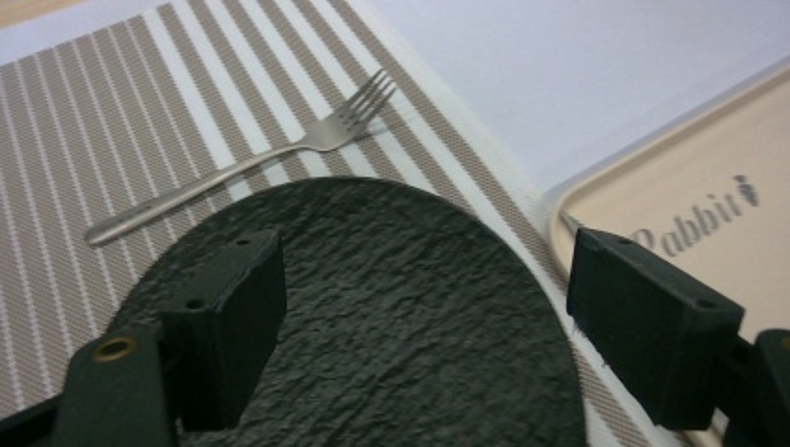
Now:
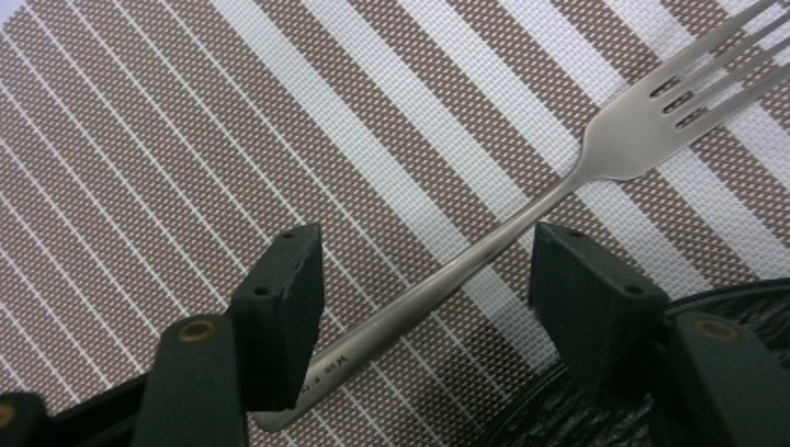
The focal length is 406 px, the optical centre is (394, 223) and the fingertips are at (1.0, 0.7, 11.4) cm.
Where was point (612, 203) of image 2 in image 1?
[313, 161]
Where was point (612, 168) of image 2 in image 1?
[316, 144]
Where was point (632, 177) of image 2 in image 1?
[325, 150]
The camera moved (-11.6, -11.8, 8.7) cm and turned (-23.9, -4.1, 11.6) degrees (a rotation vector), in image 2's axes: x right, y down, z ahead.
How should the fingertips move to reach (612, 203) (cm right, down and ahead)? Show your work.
Match in image 1: (313, 161)
Lens distortion: small
Corrected for the turn = (313, 161) rotated by (23.9, 4.1, -11.6) degrees = (301, -14)
Disparity in x = 301 - 612 = -311 px
Pixels from centre = 301 - 394 = -93 px
Depth = (focal length × move right - pixels from centre × move ahead) / disparity = (406 × (-11.6) - (-93) × 8.7) / (-311) = (-4709.6 - (-809.1)) / (-311) = -3900.5 / (-311) = 12.5 cm
Right of the camera = (x - centre x) × depth / focal length = (612 - 394) × 12.5 / 406 = 6.7 cm
Down from the camera = (y - centre y) × depth / focal length = (203 - 223) × 12.5 / 406 = -0.6 cm
Offset = (right, down, depth) - fingertips = (6.7, -0.6, 12.5) - (1.0, 0.7, 11.4) = (5.7, -1.3, 1.1) cm
Between the fingers? no
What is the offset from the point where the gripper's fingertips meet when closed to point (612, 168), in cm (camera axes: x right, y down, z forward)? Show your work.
Match in image 1: (316, 144)
Lens distortion: small
Corrected for the turn = (316, 144) rotated by (23.9, 4.1, -11.6) degrees = (299, -37)
Disparity in x = 299 - 612 = -313 px
Pixels from centre = 299 - 394 = -95 px
Depth = (focal length × move right - pixels from centre × move ahead) / disparity = (406 × (-11.6) - (-95) × 8.7) / (-313) = (-4709.6 - (-826.5)) / (-313) = -3883.1 / (-313) = 12.4 cm
Right of the camera = (x - centre x) × depth / focal length = (612 - 394) × 12.4 / 406 = 6.7 cm
Down from the camera = (y - centre y) × depth / focal length = (168 - 223) × 12.4 / 406 = -1.7 cm
Offset = (right, down, depth) - fingertips = (6.7, -1.7, 12.4) - (1.0, 0.7, 11.4) = (5.7, -2.4, 1.0) cm
Between the fingers? no
